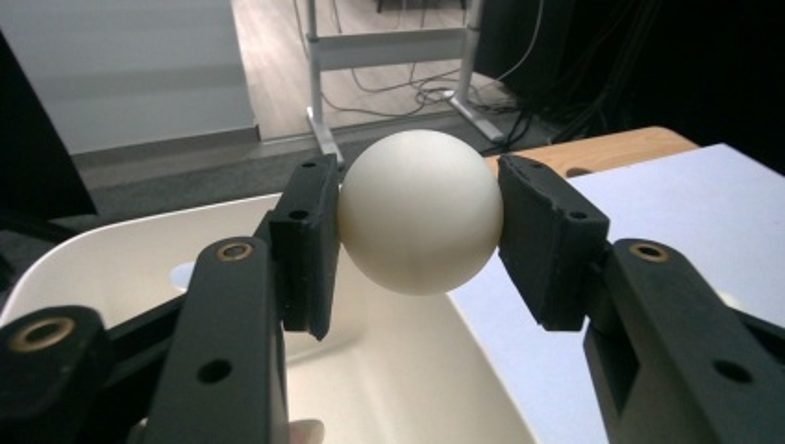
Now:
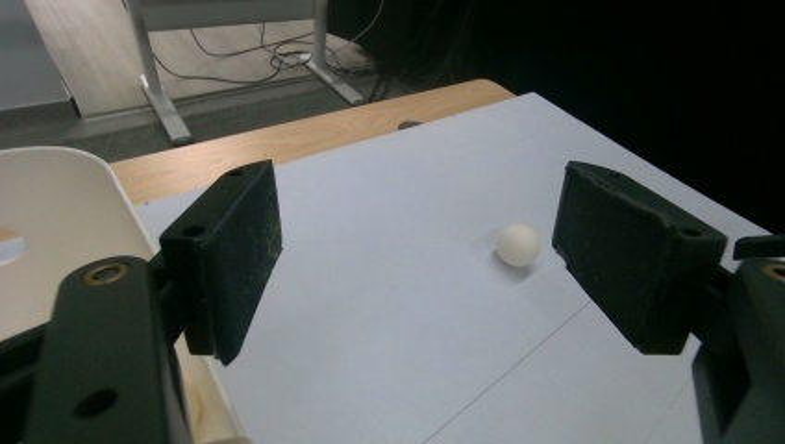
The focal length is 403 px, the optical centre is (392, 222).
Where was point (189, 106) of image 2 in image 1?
[344, 135]
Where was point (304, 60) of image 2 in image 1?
[447, 96]
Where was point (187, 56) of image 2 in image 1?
[345, 91]
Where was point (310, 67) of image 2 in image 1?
[452, 103]
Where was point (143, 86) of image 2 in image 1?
[308, 116]
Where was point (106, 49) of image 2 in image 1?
[283, 84]
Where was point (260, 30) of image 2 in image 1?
[410, 69]
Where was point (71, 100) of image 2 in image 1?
[256, 127]
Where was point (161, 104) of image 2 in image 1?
[322, 132]
